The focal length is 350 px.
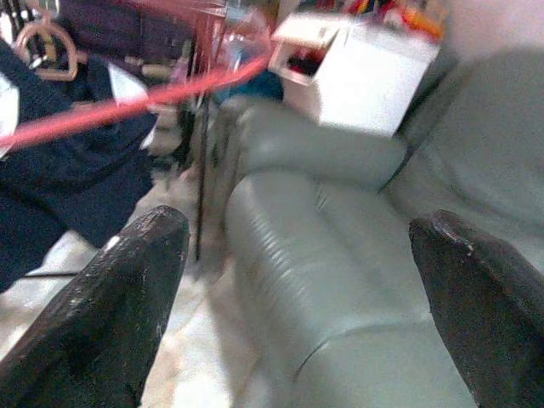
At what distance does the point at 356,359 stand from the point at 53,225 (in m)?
0.532

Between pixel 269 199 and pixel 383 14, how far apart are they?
0.957 metres

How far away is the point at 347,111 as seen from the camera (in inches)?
41.78

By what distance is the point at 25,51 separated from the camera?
42.2 centimetres

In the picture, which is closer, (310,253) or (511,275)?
(511,275)

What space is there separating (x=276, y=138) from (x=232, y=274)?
523mm

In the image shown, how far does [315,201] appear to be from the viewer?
0.922 m

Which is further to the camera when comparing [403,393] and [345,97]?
[345,97]

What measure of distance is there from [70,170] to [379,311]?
56.0 cm

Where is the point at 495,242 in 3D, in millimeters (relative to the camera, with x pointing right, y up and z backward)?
(48, -8, -75)

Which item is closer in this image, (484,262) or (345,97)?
(484,262)

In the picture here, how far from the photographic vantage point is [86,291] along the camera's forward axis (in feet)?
0.199

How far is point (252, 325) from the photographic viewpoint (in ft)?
2.874

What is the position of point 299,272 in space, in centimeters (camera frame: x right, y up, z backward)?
(5.2, -13.4, -68.3)

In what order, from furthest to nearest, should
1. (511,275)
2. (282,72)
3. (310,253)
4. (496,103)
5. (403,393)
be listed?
(282,72), (496,103), (310,253), (403,393), (511,275)

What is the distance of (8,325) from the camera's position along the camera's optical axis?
0.871 metres

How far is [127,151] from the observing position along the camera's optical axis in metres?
0.545

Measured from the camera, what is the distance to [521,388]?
61 mm

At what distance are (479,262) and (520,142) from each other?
3.188 feet

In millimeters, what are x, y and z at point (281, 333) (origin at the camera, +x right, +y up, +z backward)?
(16, -251, -669)

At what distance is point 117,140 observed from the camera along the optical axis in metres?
0.508

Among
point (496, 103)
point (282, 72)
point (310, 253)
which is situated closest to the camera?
point (310, 253)

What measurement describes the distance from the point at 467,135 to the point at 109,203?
2.979 ft
